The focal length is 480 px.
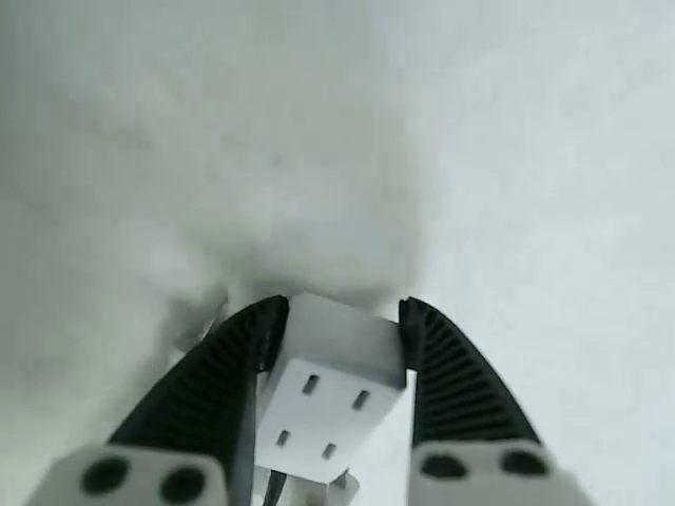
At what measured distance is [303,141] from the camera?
10.9 centimetres

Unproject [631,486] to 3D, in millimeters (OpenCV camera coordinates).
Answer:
(101, 81, 160)

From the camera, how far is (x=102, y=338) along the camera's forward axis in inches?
5.29

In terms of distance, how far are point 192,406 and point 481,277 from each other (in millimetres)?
77

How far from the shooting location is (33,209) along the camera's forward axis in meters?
0.117

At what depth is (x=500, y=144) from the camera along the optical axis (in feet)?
0.358

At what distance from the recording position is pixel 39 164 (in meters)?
0.112

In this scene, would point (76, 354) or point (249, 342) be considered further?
point (76, 354)

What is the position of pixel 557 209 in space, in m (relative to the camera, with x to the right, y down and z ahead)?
(0.054, -0.009, 0.116)

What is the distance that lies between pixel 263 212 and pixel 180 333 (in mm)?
44

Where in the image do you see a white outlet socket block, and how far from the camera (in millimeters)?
(331, 391), 114 millimeters

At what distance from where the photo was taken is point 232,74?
10.2cm

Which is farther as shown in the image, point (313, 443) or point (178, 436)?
point (313, 443)

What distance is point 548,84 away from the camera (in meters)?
0.103

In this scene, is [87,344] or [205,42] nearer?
[205,42]

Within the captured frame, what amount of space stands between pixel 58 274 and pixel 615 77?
5.53 inches

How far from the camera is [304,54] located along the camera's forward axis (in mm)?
101

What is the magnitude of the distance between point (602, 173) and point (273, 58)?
0.260 ft
